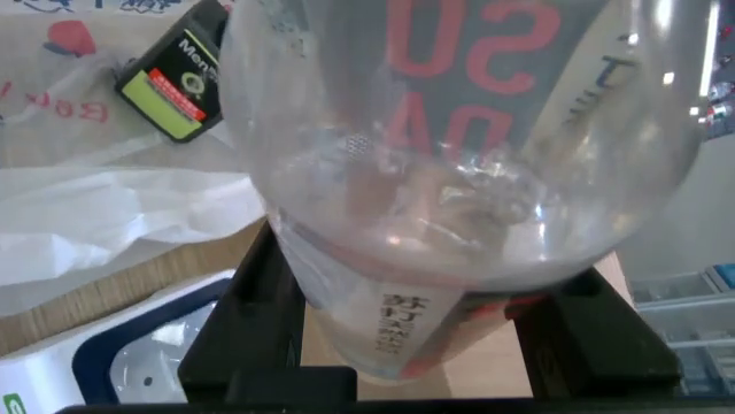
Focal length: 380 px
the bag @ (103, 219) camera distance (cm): 19
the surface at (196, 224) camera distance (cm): 23
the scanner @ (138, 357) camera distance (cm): 18
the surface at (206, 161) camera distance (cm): 30
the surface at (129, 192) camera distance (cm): 21
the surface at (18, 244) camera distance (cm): 16
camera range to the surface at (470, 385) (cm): 53
